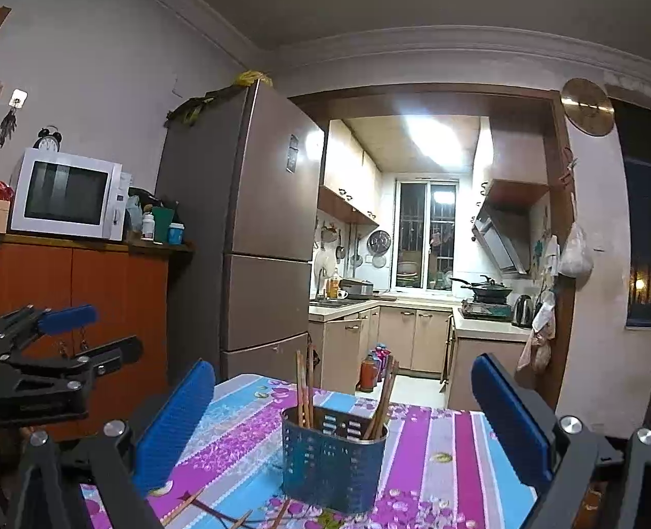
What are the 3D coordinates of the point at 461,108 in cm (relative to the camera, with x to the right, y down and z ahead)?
(78.3, -92.5, 155.8)

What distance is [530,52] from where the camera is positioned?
1.213 metres

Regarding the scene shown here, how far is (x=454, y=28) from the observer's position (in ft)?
4.460

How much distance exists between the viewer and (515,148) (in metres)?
1.523

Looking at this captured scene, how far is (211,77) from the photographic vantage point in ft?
5.128

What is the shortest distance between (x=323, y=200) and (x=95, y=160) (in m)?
2.030

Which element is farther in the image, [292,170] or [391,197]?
[391,197]

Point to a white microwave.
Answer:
[69,193]

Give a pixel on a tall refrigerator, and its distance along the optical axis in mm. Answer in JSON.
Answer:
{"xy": [259, 241], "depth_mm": 1177}

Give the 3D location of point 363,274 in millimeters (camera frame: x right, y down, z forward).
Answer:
(459, 120, 3772)

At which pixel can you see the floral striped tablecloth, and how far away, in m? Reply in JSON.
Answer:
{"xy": [438, 452], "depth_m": 0.507}

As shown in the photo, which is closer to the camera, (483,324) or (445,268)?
(483,324)

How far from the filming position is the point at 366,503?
0.344 metres

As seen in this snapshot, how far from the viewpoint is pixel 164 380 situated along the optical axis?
41.25 inches

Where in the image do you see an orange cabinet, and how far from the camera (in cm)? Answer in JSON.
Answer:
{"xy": [77, 299], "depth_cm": 73.2}

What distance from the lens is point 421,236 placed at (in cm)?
370.5

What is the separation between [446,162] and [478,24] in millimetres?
1957

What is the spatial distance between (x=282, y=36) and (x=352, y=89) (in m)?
0.648

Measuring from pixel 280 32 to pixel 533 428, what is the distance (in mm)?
2207

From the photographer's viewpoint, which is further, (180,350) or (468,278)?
(468,278)

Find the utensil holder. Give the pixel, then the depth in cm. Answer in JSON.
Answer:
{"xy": [334, 465], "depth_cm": 34.8}

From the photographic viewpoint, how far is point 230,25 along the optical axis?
1.499 m
